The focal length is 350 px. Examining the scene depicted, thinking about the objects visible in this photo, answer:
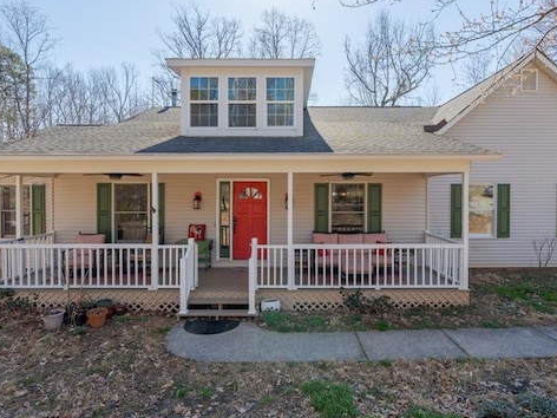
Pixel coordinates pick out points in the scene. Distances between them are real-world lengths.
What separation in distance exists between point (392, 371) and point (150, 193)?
7462 millimetres

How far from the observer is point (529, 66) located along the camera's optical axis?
9984mm

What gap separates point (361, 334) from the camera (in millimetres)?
5841

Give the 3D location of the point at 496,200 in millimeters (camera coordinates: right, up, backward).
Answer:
(6383, 259, -10168)

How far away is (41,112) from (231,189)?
18020 millimetres

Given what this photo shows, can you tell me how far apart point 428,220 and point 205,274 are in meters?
6.36

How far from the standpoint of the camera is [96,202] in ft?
32.0

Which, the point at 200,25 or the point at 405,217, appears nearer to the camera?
the point at 405,217

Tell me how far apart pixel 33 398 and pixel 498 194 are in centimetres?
1132

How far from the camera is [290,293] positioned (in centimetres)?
705

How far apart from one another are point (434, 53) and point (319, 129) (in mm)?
4440

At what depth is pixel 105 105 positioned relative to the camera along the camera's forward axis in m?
25.9

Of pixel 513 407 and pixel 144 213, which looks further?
pixel 144 213

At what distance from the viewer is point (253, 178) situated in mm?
9487

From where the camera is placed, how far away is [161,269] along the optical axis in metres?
8.50

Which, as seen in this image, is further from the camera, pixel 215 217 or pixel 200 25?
pixel 200 25

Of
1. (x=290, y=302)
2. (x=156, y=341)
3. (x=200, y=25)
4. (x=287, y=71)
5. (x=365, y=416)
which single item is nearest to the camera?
(x=365, y=416)

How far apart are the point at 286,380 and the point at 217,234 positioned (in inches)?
220

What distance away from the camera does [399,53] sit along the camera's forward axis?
5735mm

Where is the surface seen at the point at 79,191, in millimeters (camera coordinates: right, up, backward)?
(-5372, 464, -9799)

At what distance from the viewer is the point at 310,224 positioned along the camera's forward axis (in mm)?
9687

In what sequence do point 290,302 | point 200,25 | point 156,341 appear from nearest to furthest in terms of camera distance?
point 156,341 → point 290,302 → point 200,25

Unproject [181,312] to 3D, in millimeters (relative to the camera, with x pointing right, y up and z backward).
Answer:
(-1812, -1932, -6710)
